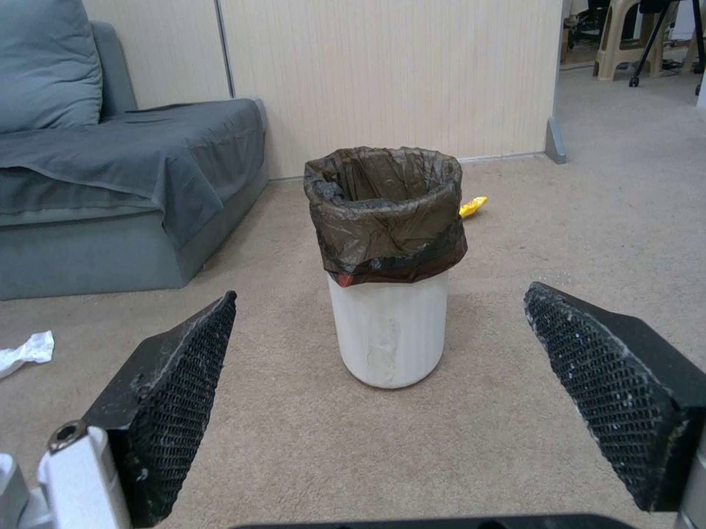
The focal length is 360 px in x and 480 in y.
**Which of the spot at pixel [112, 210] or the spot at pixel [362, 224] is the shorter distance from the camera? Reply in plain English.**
The spot at pixel [362, 224] is nearer.

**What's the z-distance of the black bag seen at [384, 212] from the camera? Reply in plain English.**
The depth is 468 millimetres.

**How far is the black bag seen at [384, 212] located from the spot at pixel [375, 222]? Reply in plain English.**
It's about 15 millimetres.

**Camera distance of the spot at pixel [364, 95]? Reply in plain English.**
Roughly 1460 millimetres from the viewpoint.

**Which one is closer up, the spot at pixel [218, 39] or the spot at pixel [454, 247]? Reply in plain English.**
The spot at pixel [454, 247] is the nearer one.

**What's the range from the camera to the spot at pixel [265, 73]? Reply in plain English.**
The camera is 1452 millimetres from the spot at pixel [265, 73].

